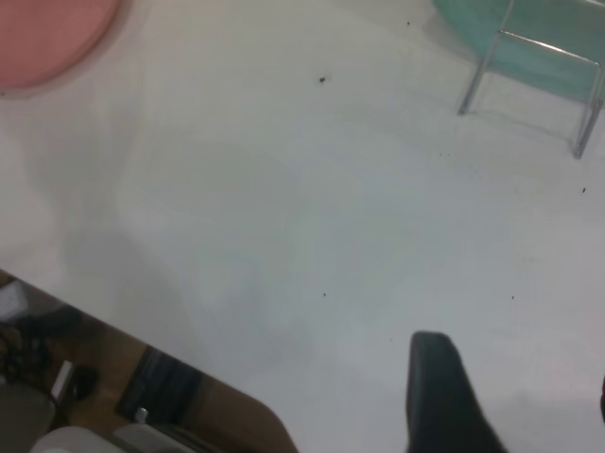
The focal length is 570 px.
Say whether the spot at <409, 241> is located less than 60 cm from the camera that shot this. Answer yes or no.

Yes

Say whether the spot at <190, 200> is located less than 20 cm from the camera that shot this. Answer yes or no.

No

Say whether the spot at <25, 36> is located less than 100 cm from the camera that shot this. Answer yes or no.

Yes

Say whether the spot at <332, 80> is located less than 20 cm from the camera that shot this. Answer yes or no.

No

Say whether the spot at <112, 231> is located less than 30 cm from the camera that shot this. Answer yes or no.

No

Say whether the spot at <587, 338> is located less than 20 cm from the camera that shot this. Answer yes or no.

No

